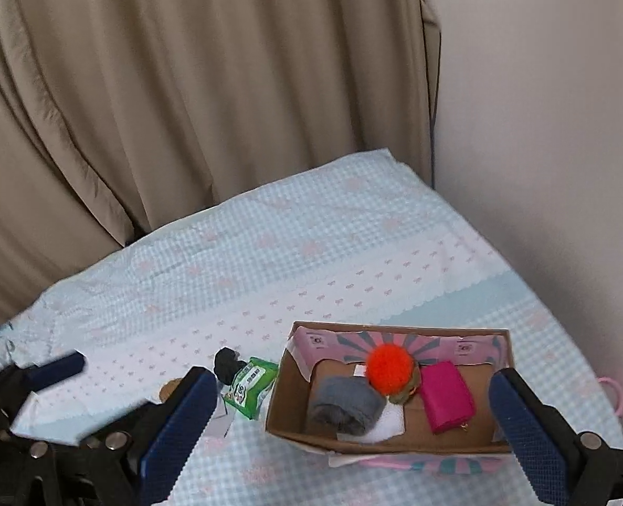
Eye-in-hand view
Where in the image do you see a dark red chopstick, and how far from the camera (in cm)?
dark red chopstick not visible
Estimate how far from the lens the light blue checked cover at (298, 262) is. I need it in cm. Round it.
68 centimeters
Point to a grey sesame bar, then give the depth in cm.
not in this picture
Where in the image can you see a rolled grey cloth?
(348, 402)
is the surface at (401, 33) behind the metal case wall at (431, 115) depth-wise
not in frame
